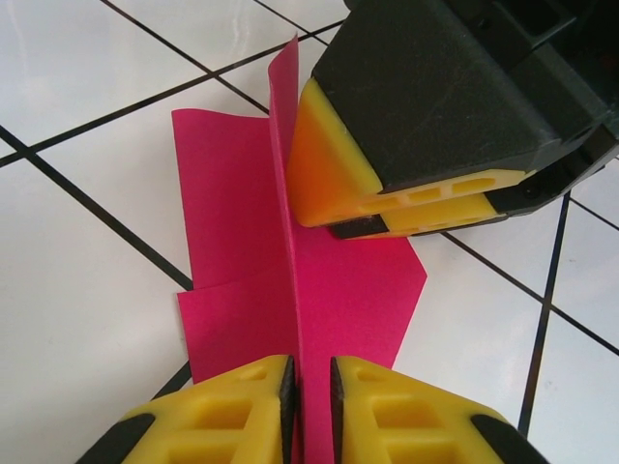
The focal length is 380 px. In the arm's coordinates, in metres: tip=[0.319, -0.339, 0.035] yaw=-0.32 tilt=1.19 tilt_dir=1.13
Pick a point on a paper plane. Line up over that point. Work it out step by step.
Paper plane: pixel (350, 282)
Spot straight below the gripper: (286, 405)
Gap right in the picture: about 0.023 m
Gap up in the picture: about 0.046 m
Picture right, in the arm's axes = (cos(yaw), sin(yaw)) = (cos(-0.32), sin(-0.32)) = (0.949, -0.315)
Picture up, in the arm's axes = (-sin(yaw), cos(yaw)) = (0.315, 0.949)
Move = gap right * picture right + gap up * picture up = 0.023 * (0.949, -0.315) + 0.046 * (0.315, 0.949) = (0.036, 0.036) m
Target = tip + move = (0.319, -0.339) + (0.036, 0.036) = (0.355, -0.303) m
Distance to move = sqrt(0.036^2 + 0.036^2) = 0.051 m
Lined up already (within 0.02 m)? 0.051 >= 0.02, so no
